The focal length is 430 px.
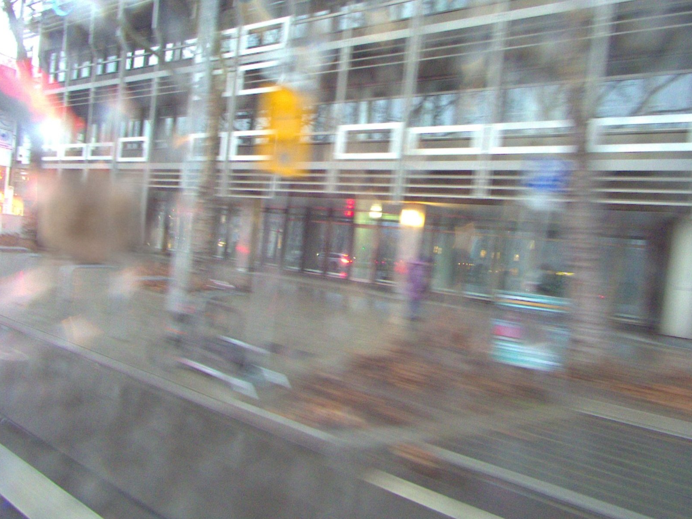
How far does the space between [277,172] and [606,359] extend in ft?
19.9

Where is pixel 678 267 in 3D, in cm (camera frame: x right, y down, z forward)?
(833, 21, 1088)

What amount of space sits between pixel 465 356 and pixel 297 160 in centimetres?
442

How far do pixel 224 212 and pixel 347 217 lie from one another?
16427 mm

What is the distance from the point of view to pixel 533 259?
607 inches

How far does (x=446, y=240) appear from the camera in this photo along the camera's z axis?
17609 millimetres

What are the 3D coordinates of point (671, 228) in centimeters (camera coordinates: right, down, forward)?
(896, -82, 1199)

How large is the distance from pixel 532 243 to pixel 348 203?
6.97 meters

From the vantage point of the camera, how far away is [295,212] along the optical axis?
69.4 feet

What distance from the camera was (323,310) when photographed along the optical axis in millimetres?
10479

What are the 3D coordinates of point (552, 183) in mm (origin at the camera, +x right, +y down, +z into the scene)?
(2657, -941, 5582)

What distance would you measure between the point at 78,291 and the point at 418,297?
7.85 meters

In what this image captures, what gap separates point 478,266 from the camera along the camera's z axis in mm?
19824

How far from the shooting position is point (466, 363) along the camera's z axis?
263 inches

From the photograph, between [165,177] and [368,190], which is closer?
[368,190]

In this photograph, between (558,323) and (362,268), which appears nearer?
(558,323)

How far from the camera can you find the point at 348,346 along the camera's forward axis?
7208mm

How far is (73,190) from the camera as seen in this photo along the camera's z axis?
25.9 metres

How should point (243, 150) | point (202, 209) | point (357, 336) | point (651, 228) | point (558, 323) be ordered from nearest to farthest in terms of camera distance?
point (243, 150), point (558, 323), point (357, 336), point (202, 209), point (651, 228)

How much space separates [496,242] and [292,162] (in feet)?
54.5

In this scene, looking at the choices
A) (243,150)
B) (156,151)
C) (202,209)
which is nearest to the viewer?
(243,150)

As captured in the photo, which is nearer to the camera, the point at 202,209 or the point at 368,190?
the point at 202,209

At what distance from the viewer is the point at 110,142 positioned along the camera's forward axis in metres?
22.8
